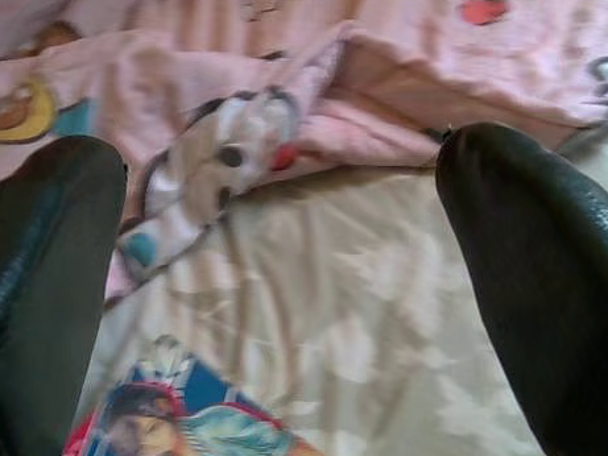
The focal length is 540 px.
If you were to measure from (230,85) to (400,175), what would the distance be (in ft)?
0.591

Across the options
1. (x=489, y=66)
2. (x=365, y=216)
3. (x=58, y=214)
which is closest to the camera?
(x=58, y=214)

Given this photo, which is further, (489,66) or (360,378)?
(489,66)

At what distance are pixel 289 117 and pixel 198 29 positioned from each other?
0.219 metres

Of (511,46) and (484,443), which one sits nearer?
(484,443)

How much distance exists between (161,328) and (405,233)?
0.729 feet

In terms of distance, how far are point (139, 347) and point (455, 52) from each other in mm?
464

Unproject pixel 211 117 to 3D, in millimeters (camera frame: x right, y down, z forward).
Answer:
(-79, -92, 436)

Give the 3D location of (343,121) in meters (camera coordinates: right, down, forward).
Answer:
(0.035, -0.098, 0.489)

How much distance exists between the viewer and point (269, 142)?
440 mm

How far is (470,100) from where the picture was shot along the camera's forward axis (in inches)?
19.29

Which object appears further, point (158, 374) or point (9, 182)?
point (158, 374)

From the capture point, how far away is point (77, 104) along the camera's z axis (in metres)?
0.416

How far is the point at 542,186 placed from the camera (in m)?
0.070

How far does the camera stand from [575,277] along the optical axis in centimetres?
6.3

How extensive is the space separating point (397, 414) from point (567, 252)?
13.26 inches

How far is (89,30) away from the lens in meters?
0.565

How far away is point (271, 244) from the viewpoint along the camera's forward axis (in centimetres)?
44.9

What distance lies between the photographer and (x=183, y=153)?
0.433 meters

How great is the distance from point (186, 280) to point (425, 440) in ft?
0.711

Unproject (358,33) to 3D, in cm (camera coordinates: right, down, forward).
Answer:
(5.0, -18.6, 50.2)

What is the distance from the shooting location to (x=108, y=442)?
13.31 inches

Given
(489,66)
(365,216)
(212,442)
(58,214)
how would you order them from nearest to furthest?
(58,214), (212,442), (365,216), (489,66)
